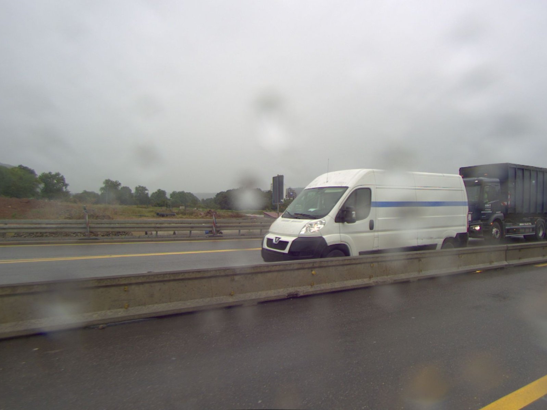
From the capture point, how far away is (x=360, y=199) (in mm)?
7641

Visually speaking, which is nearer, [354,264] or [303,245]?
[354,264]

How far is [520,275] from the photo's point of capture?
784cm

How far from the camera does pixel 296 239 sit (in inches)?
305

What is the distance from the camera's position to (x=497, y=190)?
56.0 ft

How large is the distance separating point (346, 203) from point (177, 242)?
8681 millimetres

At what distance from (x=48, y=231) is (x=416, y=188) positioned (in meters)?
18.0

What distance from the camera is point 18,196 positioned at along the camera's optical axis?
6769cm

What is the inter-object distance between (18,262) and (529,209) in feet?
74.0

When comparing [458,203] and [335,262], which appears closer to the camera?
[335,262]

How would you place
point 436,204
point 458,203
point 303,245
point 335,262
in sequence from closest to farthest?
point 335,262 → point 303,245 → point 436,204 → point 458,203

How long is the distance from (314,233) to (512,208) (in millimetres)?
14499

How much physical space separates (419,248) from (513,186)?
39.7 ft

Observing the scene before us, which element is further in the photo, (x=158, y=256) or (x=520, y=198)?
(x=520, y=198)

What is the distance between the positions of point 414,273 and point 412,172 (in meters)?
2.67

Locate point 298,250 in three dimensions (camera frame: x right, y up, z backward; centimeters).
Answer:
(57, -101, -772)

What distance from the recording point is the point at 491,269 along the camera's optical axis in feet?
28.5

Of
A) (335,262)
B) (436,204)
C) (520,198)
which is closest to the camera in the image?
(335,262)

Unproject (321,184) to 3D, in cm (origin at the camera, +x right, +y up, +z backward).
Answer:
(130, 53, -922)

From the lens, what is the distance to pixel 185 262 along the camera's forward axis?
29.0 ft

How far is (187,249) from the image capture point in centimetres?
1139

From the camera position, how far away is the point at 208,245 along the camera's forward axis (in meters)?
12.9

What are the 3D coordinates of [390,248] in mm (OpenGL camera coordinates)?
(2609, -937, -7546)
